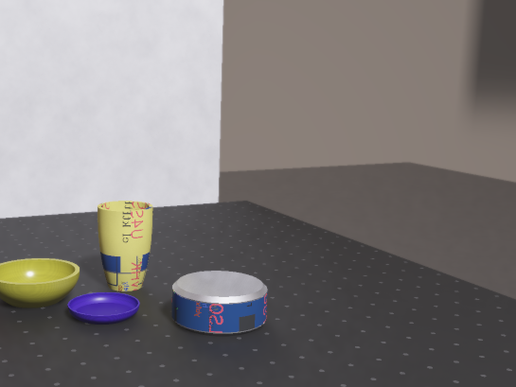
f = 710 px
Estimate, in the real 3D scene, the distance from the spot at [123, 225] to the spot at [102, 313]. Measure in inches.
3.7 inches
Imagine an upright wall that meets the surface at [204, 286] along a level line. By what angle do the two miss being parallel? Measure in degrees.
90 deg
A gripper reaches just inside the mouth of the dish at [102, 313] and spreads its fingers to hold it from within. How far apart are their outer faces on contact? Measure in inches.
2.5 inches
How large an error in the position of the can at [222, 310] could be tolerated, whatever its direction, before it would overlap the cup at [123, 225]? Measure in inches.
2.6 inches
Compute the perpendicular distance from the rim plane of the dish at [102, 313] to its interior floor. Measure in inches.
0.3 inches
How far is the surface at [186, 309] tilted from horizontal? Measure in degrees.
90 deg
